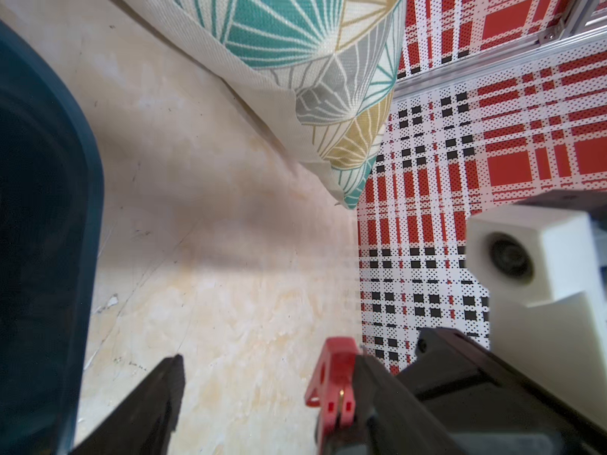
Prompt: To get to the red clothespin, does the pillow located at column 307, row 57 need to travel up or down in the frame?
Response: down

Prompt: To end up at the red clothespin, does the pillow located at column 307, row 57 have to move farther from the camera or closer to it?
Response: closer

Prompt: In the frame, are the jaws right or left of the red clothespin?
Response: left

Prompt: Is the gripper situated to the left of the pillow located at column 307, row 57? True or false?
Response: True.

